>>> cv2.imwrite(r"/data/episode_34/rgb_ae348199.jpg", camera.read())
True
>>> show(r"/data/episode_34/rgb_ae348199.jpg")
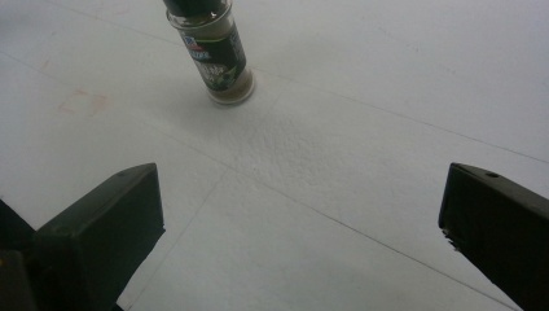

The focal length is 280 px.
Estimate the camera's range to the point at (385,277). 157 millimeters
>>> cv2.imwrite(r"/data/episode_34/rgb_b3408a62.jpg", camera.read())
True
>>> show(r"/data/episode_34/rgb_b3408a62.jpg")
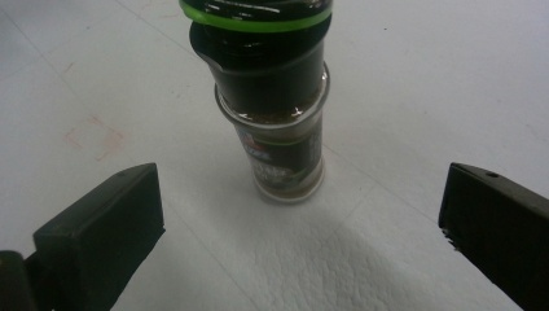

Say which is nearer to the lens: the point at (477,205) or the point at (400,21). the point at (477,205)
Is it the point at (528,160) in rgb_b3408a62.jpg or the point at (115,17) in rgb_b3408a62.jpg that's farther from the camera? the point at (115,17) in rgb_b3408a62.jpg
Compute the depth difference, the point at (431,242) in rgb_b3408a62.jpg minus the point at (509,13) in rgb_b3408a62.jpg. -75 millimeters
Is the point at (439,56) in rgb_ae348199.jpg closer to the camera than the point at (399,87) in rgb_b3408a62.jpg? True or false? false
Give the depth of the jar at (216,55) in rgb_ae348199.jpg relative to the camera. 186 millimeters
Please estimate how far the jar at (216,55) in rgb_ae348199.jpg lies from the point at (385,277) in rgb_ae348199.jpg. 171 millimeters
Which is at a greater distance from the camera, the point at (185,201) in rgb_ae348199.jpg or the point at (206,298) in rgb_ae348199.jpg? the point at (185,201) in rgb_ae348199.jpg
